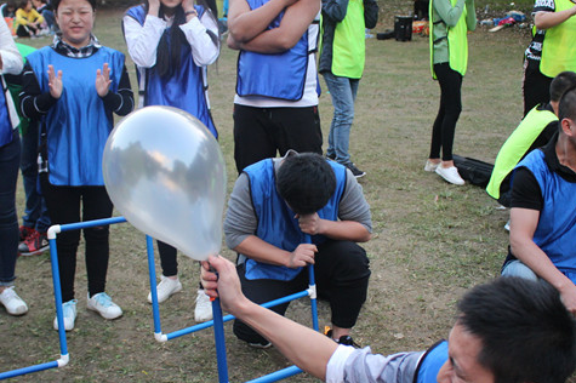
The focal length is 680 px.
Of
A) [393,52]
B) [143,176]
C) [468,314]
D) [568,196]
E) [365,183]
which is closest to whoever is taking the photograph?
[468,314]

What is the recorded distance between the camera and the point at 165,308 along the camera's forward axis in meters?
4.14

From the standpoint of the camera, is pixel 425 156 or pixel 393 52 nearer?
pixel 425 156

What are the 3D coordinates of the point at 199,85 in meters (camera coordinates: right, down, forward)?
(-0.52, -0.62, 3.98)

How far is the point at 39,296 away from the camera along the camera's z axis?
433 cm

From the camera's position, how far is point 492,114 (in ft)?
29.6

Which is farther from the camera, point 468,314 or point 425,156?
point 425,156

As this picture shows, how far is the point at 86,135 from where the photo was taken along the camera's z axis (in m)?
3.75

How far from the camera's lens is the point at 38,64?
3705 millimetres

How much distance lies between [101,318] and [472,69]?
1013 centimetres

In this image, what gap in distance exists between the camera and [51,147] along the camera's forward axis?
3747 millimetres

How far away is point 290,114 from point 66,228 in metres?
1.46

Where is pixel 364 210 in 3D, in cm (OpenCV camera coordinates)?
(39, 10, 347)

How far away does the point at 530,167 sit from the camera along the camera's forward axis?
3163mm

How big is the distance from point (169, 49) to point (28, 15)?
710 inches

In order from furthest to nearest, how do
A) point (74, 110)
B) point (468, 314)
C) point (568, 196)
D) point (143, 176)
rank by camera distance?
point (74, 110)
point (568, 196)
point (143, 176)
point (468, 314)

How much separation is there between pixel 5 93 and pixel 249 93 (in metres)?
1.39

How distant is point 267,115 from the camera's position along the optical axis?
4.01 meters

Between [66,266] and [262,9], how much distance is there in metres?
1.83

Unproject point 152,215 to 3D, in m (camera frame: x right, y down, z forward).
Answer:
(-0.37, 0.07, 1.87)

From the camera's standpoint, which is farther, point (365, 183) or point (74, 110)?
point (365, 183)

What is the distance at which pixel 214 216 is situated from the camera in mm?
1922

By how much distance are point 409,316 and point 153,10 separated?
2298 mm
